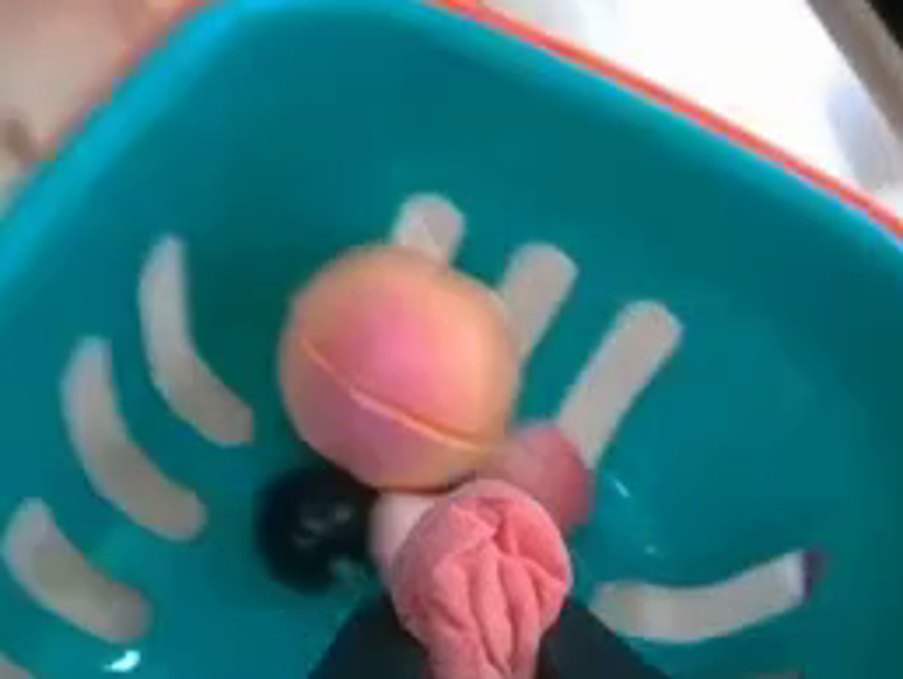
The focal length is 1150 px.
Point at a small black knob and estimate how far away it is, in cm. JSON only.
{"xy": [309, 530], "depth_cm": 24.3}
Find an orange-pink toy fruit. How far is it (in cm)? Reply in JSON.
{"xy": [397, 355], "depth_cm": 23.2}
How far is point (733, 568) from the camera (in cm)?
24.6
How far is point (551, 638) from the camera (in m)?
0.095
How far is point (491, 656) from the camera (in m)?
0.097
